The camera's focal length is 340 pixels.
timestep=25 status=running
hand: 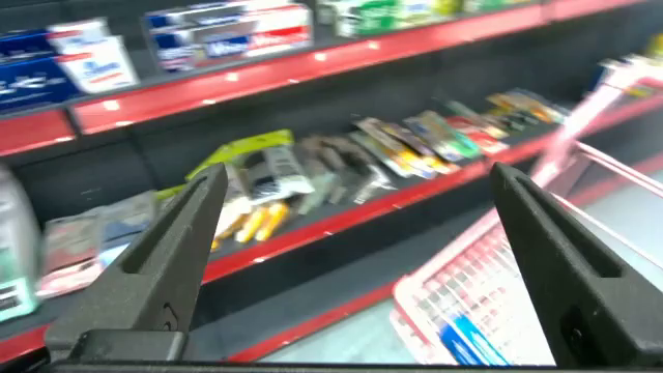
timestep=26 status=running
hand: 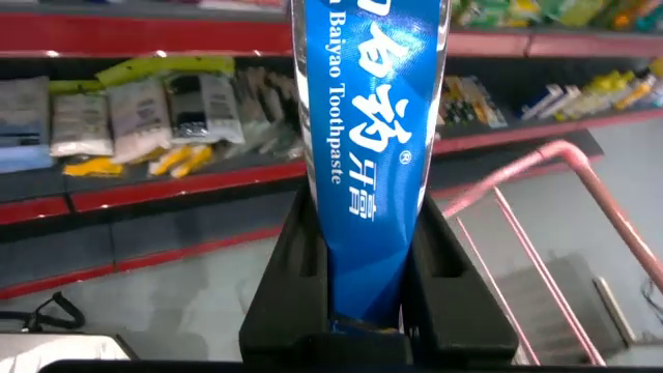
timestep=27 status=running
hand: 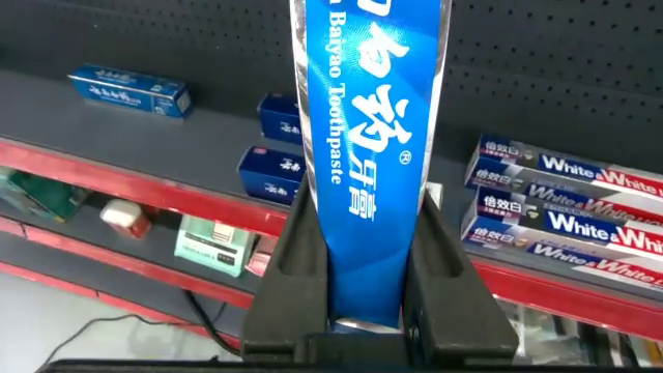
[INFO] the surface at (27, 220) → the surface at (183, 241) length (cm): 47.4
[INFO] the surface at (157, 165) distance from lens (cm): 47.8
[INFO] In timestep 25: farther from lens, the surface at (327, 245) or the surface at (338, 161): surface at (327, 245)
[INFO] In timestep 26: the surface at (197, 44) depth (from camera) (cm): 42.1
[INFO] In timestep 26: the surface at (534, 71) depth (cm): 131.2
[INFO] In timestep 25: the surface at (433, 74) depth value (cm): 105.1
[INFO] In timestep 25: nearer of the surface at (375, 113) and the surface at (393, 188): surface at (393, 188)
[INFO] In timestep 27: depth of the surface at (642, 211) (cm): 37.3
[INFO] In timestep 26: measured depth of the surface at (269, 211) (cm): 118.7
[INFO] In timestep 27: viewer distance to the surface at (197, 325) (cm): 114.6
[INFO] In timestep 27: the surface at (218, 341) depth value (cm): 113.3
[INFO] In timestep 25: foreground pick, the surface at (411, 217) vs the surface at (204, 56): surface at (204, 56)
